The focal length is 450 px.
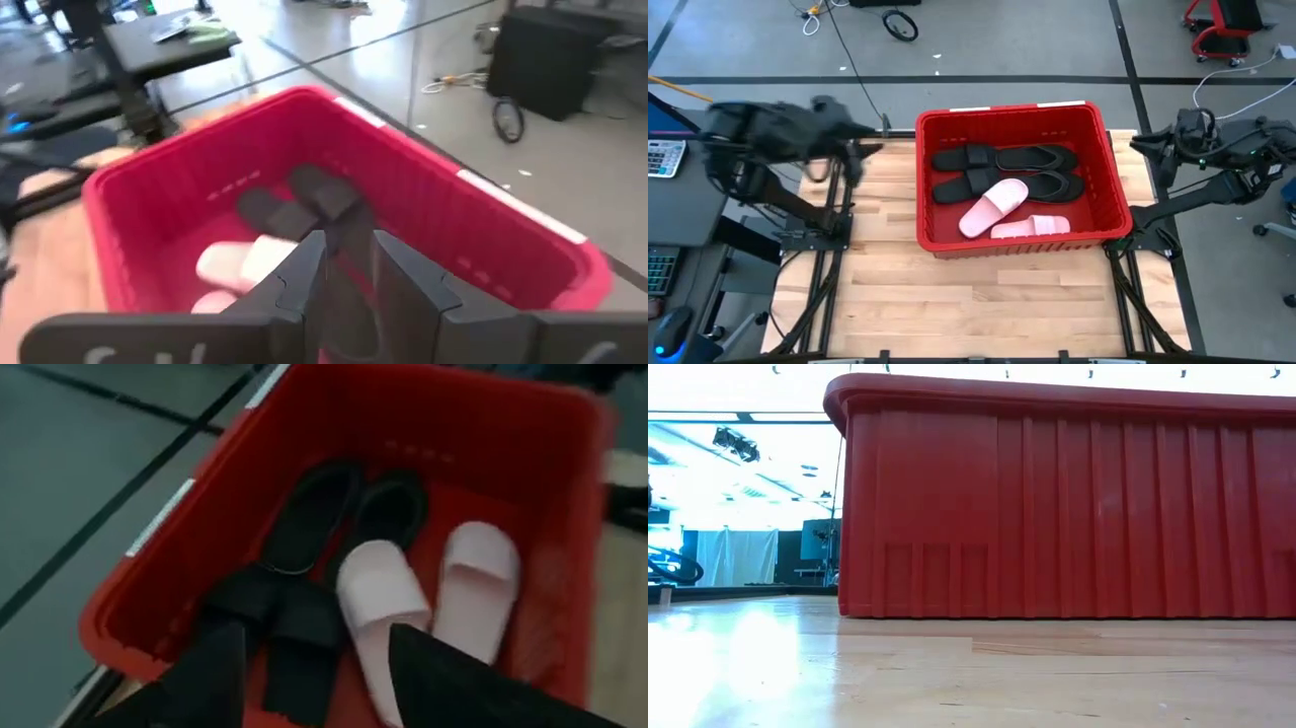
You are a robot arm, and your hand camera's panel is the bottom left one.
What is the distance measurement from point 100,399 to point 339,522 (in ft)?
7.21

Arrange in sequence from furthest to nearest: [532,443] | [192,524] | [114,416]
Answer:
[114,416] → [532,443] → [192,524]

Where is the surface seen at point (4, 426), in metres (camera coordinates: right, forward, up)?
(-1.648, 2.199, 0.623)

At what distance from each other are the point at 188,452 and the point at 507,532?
170.4 centimetres

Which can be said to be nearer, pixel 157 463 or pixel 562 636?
pixel 562 636

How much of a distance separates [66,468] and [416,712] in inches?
91.46

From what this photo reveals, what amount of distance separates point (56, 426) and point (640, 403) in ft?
9.33

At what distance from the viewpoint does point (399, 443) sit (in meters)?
0.73

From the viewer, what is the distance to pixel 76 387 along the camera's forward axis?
2.42 metres

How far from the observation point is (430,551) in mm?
696

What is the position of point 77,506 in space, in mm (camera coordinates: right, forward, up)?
(-1072, 1876, 176)

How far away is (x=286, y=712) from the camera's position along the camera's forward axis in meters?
0.52

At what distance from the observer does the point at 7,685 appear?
1.37 m

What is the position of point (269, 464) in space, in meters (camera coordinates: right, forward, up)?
(-0.080, 0.649, 0.114)

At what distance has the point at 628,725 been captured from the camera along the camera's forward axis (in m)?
0.57

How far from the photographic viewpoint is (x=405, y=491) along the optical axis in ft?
2.29

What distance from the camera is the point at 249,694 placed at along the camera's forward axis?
1.784 ft

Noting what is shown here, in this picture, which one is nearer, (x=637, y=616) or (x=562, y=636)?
(x=562, y=636)

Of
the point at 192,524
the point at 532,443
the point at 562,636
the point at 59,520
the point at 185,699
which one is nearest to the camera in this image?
the point at 185,699

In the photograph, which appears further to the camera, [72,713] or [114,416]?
[114,416]

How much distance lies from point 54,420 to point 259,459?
214.2cm

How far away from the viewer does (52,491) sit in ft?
6.32

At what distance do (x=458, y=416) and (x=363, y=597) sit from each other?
28.9 cm
